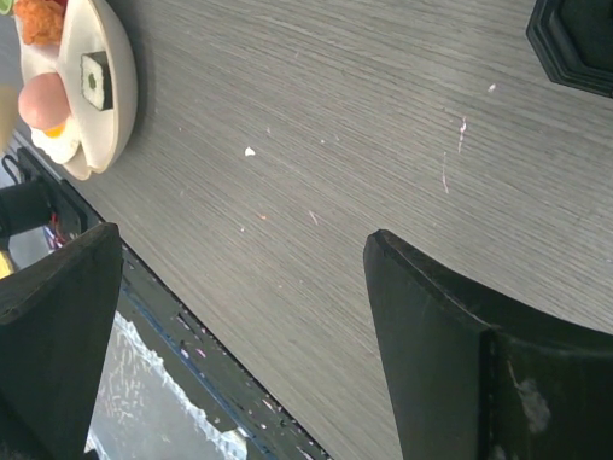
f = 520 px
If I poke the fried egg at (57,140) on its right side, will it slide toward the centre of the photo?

No

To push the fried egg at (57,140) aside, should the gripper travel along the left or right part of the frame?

Left

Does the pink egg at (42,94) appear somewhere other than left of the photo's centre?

No

